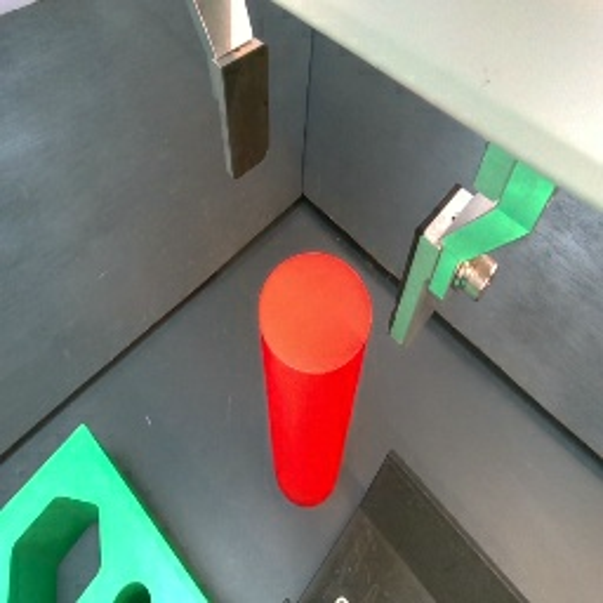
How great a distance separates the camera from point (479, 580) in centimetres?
22.0

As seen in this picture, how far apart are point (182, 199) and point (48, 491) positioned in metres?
0.20

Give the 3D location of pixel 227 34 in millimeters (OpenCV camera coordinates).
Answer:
(-23, -71, 128)

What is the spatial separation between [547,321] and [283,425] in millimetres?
234

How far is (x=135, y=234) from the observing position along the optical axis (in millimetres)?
321

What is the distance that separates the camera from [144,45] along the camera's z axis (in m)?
0.32

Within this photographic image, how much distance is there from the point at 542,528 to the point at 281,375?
0.23 metres

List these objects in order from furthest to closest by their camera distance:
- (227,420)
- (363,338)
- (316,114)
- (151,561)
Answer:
1. (316,114)
2. (227,420)
3. (151,561)
4. (363,338)

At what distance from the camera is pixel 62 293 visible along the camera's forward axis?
0.963 feet

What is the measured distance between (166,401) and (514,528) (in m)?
0.27

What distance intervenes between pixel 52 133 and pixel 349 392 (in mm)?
276

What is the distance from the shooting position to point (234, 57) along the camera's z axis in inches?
5.06

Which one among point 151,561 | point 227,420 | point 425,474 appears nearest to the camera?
point 151,561

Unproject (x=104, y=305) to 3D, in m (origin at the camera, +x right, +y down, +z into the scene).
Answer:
(-0.160, 0.001, 0.311)

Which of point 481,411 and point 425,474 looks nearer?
point 425,474

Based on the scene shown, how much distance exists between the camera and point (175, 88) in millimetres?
333

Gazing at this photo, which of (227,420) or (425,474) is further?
(227,420)

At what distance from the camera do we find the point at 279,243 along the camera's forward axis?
0.39 meters

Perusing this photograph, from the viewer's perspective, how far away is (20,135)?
0.28 meters

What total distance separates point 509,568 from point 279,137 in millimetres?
343

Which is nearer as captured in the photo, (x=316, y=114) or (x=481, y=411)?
(x=481, y=411)

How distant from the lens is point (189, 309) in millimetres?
349

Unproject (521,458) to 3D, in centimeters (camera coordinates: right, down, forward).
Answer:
(17.6, 9.0, 28.4)
